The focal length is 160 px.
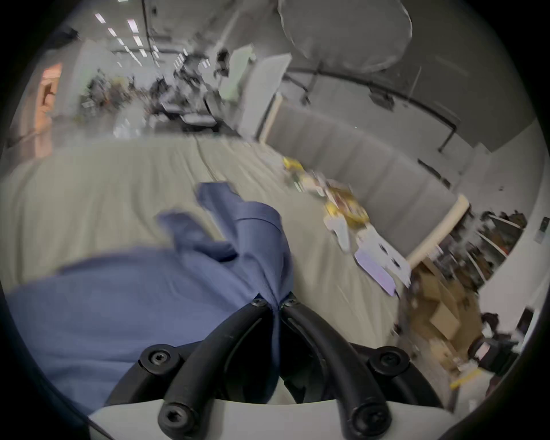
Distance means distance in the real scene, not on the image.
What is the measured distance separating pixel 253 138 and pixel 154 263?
9.027ft

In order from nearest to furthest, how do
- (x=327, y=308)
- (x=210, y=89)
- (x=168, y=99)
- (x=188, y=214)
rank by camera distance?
(x=327, y=308) → (x=188, y=214) → (x=210, y=89) → (x=168, y=99)

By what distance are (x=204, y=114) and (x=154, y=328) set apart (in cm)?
293.1

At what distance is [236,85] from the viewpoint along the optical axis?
2643 mm

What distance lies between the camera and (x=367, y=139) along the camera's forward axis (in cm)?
56.7

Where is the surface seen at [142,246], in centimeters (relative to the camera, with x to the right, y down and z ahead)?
(-21.5, 4.2, 20.4)

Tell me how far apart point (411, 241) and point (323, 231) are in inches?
16.26

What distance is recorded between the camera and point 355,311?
272 mm

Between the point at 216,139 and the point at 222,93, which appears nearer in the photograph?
the point at 216,139

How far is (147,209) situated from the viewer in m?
0.265

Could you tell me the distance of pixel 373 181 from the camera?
588 millimetres

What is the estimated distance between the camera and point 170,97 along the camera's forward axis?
2.332 m

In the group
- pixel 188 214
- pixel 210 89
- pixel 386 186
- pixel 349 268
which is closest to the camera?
pixel 188 214

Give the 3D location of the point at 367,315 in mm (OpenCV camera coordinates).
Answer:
(196, 201, 271)

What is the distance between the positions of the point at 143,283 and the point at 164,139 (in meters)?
0.688

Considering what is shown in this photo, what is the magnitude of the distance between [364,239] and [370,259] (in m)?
0.084

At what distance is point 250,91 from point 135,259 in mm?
3454

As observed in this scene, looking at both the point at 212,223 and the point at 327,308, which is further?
the point at 212,223

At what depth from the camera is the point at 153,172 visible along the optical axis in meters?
0.360

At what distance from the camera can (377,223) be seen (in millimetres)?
601

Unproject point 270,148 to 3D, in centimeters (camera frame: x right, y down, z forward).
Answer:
(-3.2, -45.6, 96.5)

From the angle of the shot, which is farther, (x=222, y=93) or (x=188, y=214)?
(x=222, y=93)

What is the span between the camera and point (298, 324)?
73 millimetres
